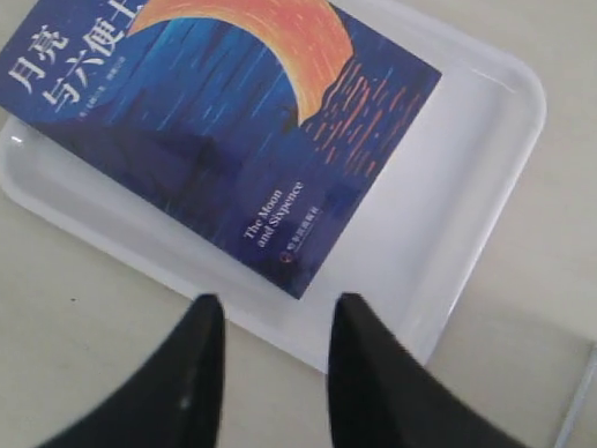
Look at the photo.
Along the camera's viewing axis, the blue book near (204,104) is 295 mm out.
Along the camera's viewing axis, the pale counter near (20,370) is 307 mm out.
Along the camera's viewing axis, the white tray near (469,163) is 314 mm out.
